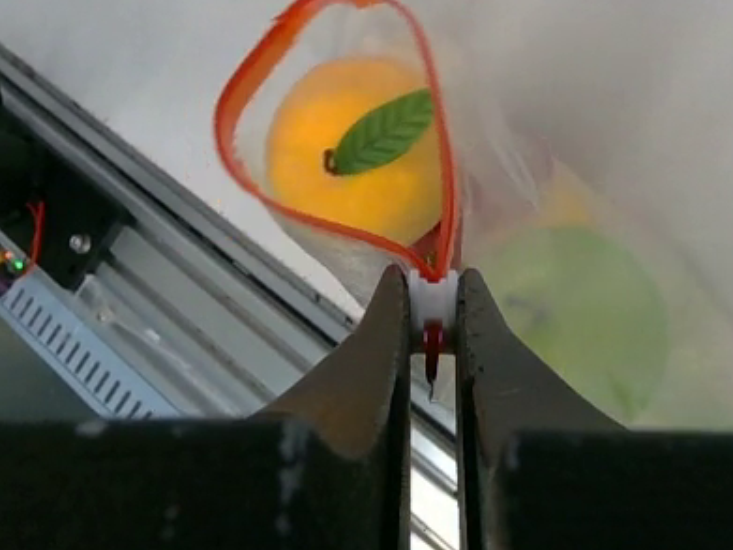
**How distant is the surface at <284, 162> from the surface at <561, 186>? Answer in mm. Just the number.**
200

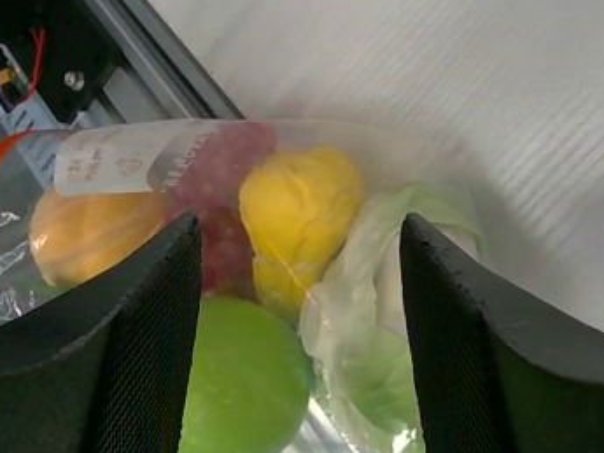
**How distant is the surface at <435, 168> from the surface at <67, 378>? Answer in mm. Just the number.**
299

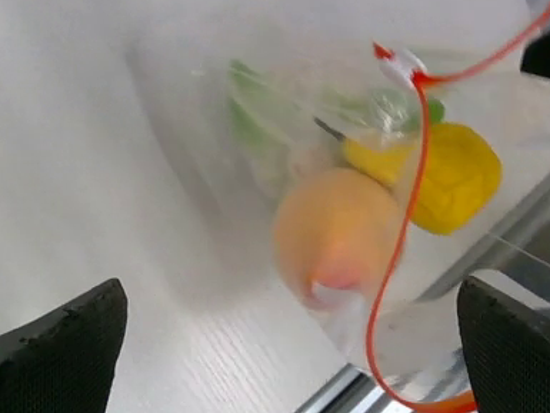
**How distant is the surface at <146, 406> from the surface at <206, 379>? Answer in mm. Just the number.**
41

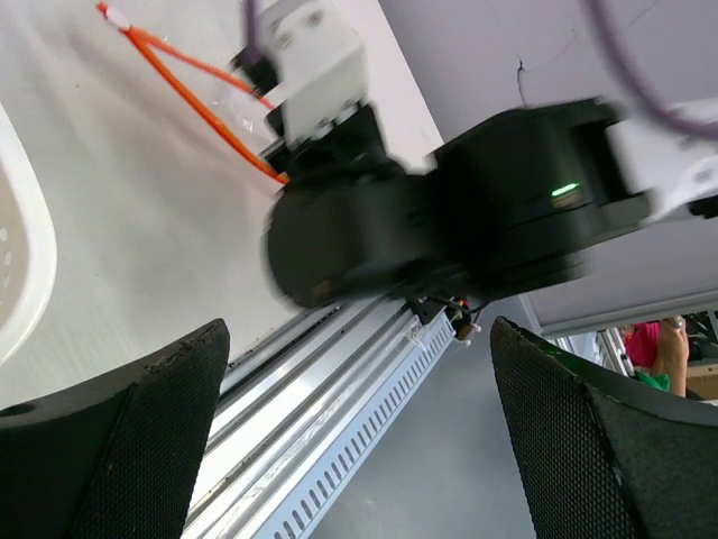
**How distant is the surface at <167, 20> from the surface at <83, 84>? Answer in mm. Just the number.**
120

